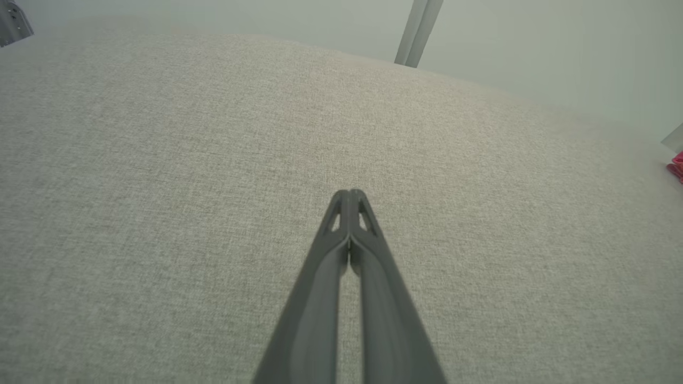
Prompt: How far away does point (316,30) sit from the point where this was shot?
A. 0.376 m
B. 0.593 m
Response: B

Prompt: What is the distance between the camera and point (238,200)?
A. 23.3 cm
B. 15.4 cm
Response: B

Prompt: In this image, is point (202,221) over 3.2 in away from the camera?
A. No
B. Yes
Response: B

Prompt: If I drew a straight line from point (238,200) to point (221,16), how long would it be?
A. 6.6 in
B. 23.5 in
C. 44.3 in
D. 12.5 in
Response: B

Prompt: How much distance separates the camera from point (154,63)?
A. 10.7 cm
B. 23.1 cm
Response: B

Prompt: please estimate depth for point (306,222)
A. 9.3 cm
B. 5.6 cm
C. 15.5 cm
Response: C

